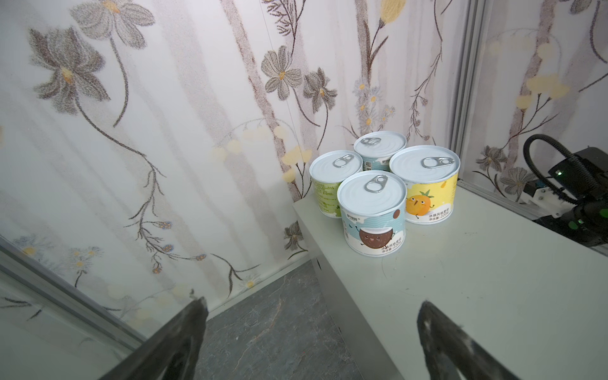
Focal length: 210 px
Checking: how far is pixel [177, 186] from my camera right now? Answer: The distance between the lens and pixel [177, 186] is 48.5 centimetres.
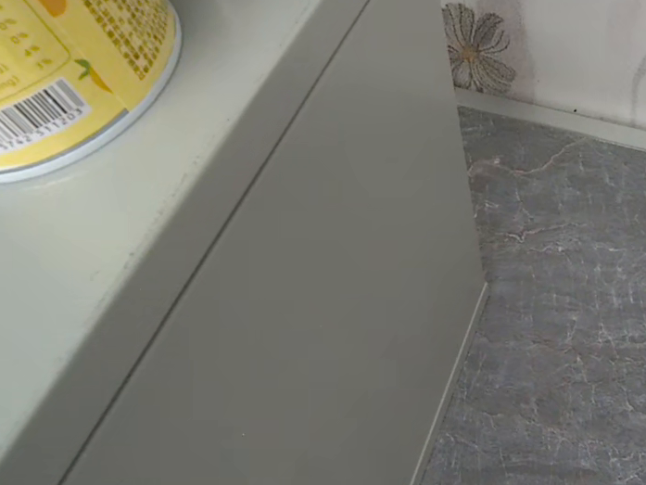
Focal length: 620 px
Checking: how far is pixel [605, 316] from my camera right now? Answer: The distance between the lens and pixel [605, 316] is 46.7 centimetres.
